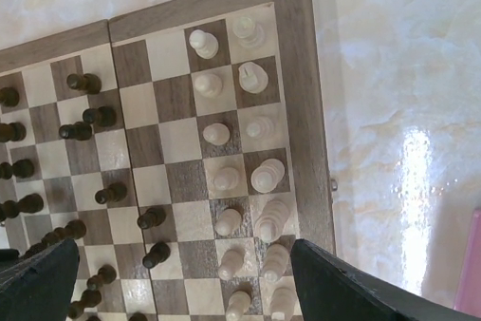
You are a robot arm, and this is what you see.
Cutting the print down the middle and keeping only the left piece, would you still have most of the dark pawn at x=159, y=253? yes
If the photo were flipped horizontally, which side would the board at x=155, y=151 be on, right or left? right
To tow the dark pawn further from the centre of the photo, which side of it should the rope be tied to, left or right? left
